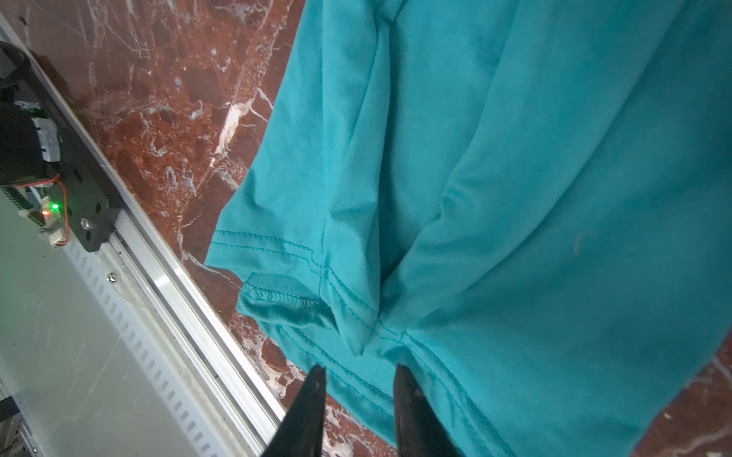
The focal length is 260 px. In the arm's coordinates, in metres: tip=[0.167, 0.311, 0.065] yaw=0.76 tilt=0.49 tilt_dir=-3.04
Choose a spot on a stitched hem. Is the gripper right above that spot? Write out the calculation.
Stitched hem: at (277, 244)
Spot straight below the gripper: (385, 322)
Gap right in the picture ≈ -0.069 m
Gap up in the picture ≈ 0.031 m
Picture right, in the arm's axes = (cos(yaw), sin(yaw)) = (cos(0.76), sin(0.76)) = (0.725, 0.689)
Picture up, in the arm's axes = (-sin(yaw), cos(yaw)) = (-0.689, 0.725)
Move = gap right × picture right + gap up × picture up = -0.069 × (0.725, 0.689) + 0.031 × (-0.689, 0.725) = (-0.071, -0.025) m
New position = tip + move = (0.167, 0.311) + (-0.071, -0.025) = (0.096, 0.286) m
Length of the move = √((-0.071)² + (-0.025)²) = 0.075 m
Lined up (within 0.02 m)? 0.075 ≥ 0.02, so no
